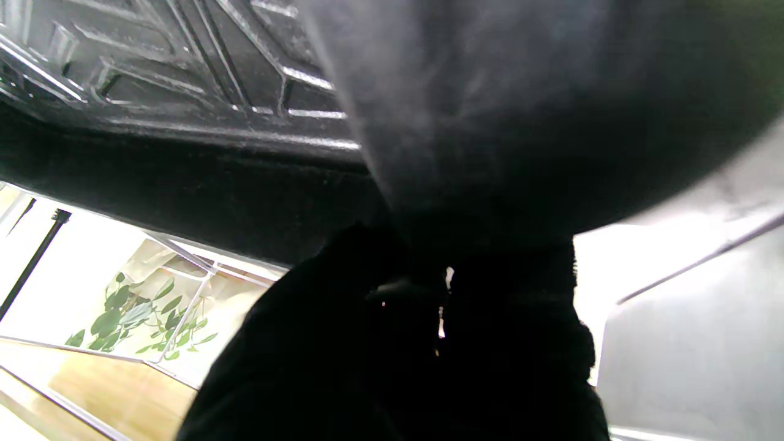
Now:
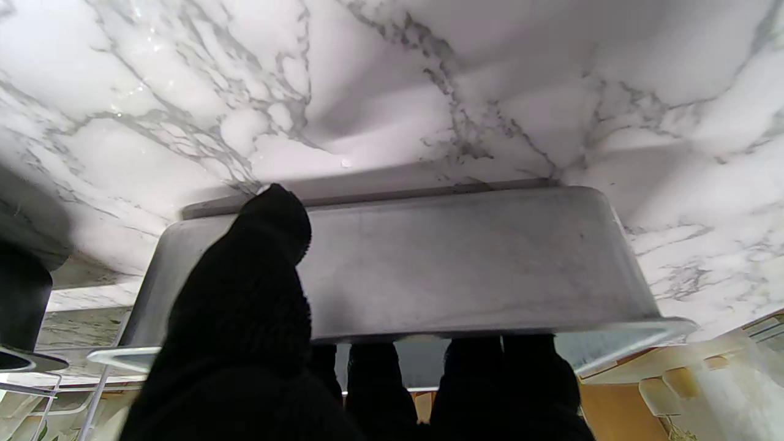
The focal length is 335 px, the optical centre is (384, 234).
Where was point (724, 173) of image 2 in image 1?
out of view
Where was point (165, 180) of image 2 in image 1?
out of view
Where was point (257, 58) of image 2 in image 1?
out of view
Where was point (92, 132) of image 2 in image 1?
out of view
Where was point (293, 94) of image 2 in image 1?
out of view
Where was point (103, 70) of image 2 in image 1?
out of view
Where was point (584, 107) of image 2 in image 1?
out of view
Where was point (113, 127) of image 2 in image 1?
out of view
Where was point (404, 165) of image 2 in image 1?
out of view
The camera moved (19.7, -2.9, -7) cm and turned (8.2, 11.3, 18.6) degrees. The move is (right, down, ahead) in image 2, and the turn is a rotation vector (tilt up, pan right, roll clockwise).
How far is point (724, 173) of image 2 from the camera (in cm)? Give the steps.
Same point in image 1: out of view, so can't triangulate
Depth: about 15.2 cm
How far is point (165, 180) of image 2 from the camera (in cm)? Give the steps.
Same point in image 1: out of view, so can't triangulate
Depth: about 14.8 cm
